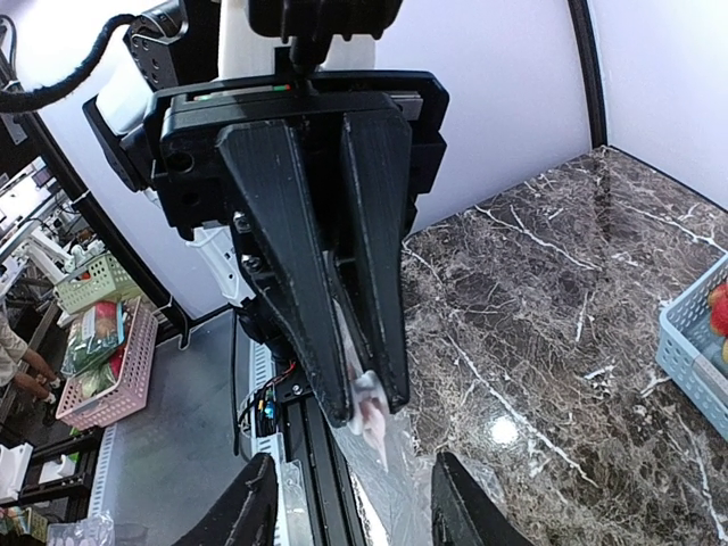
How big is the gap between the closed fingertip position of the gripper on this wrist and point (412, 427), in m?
0.37

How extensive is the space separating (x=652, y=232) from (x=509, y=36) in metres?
0.43

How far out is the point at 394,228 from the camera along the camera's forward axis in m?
0.10

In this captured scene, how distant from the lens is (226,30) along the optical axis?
0.314 feet

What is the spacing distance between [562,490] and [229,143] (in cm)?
40.8

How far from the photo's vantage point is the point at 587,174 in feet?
2.13

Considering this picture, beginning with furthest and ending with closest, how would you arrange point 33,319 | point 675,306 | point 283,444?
1. point 33,319
2. point 283,444
3. point 675,306

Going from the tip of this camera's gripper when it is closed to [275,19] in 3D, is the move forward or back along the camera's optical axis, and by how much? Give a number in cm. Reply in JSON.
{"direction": "back", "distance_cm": 1.8}

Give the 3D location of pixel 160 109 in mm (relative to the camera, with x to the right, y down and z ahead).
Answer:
(-58, -49, 101)

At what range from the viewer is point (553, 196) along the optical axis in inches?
25.46

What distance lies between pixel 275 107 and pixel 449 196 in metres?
0.69

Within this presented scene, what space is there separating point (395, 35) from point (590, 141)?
0.52 metres

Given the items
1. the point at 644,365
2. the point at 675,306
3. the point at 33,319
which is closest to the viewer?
the point at 675,306

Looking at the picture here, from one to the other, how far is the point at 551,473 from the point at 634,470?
9.0 cm

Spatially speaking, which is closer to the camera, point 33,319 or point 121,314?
point 121,314

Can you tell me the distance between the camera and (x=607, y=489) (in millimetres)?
286

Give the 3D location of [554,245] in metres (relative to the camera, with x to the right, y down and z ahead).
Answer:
(0.318, -0.045, 0.560)

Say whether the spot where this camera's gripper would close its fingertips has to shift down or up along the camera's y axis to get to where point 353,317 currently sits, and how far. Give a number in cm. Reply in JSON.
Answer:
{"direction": "up", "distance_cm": 4.0}

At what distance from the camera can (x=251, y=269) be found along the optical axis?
12.8 centimetres

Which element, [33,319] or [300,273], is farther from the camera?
[33,319]

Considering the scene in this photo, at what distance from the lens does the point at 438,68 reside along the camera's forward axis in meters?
0.61

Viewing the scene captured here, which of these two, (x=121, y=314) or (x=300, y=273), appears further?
(x=121, y=314)

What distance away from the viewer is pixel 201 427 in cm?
55.9

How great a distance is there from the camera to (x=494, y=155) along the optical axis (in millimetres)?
716

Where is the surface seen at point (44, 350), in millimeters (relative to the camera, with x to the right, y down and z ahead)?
(-2916, 728, 2834)

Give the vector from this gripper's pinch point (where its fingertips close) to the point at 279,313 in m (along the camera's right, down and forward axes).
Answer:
(-0.023, -0.040, 0.024)

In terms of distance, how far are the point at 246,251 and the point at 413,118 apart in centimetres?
7.5
